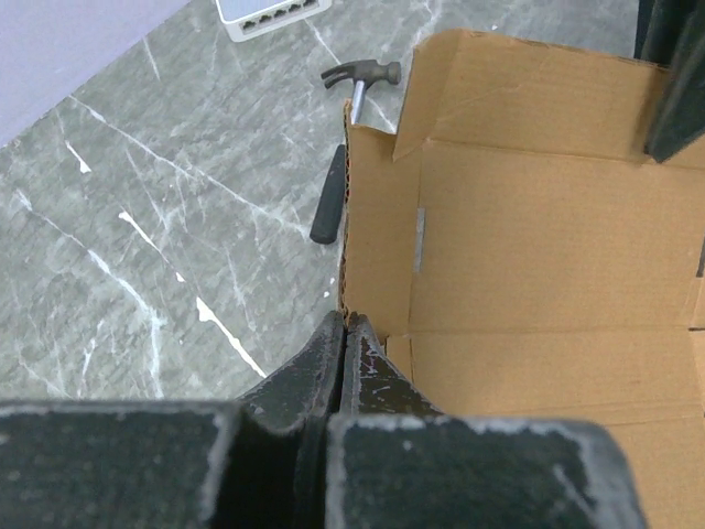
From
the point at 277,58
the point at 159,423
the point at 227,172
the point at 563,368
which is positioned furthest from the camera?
the point at 277,58

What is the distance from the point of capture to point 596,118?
216 mm

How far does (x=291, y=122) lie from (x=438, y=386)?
271 mm

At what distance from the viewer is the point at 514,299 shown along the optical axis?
235 mm

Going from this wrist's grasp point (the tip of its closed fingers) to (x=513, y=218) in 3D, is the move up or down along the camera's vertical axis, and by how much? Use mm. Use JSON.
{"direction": "up", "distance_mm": 41}

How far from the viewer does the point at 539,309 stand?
23.9cm

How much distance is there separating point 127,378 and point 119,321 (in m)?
0.046

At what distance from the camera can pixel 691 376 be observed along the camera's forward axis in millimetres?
257

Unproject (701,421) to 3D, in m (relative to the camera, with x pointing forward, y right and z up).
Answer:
(0.252, 0.192, -0.087)

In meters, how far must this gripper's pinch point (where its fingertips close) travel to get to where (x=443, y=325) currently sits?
0.091

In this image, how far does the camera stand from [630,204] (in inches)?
9.39

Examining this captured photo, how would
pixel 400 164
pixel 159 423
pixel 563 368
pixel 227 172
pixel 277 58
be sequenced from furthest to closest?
pixel 277 58 > pixel 227 172 > pixel 563 368 > pixel 400 164 > pixel 159 423

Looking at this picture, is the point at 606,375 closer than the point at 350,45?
Yes

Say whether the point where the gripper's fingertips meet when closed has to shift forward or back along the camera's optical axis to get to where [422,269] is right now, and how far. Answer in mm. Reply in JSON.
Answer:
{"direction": "forward", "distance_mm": 73}

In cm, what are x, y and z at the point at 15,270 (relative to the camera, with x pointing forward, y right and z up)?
(40.1, -27.9, -0.5)

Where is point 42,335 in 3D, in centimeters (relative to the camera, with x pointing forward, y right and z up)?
(37.2, -23.9, -5.5)

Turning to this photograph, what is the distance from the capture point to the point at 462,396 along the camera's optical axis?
225 mm

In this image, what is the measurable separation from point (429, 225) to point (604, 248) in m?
0.097

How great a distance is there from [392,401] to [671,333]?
9.81 inches

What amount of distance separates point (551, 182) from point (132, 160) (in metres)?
0.353

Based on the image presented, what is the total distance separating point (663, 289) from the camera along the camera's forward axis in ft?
0.828

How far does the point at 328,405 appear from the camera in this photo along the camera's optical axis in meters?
0.081

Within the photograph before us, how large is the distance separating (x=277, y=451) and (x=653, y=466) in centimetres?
27.0

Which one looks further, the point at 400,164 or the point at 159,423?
the point at 400,164

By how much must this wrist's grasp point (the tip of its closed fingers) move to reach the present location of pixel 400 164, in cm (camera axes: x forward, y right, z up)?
(6.1, 2.2, 6.3)

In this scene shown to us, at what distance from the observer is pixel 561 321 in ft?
0.797

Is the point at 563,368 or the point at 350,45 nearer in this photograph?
the point at 563,368
